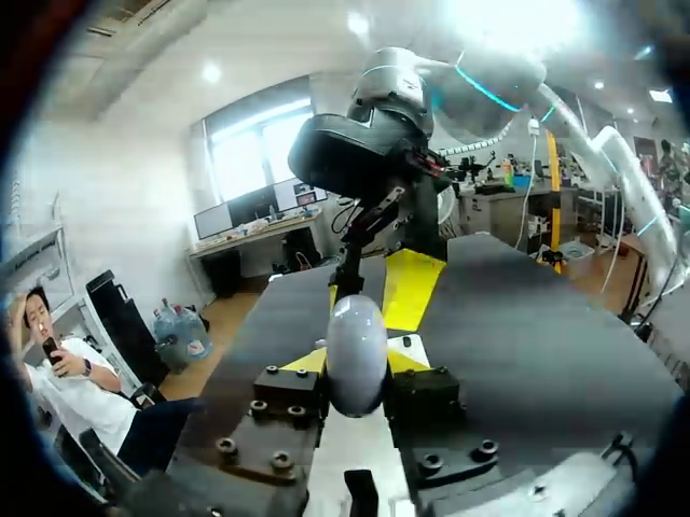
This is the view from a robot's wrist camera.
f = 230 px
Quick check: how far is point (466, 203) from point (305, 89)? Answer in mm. Looks like 2350 mm.
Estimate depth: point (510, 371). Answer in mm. That's 198 mm.
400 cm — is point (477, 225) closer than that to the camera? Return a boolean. True
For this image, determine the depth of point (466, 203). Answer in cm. 155.6 cm.
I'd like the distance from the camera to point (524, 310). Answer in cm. Somewhere near 27.9 cm.
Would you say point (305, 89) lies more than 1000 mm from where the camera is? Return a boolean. True
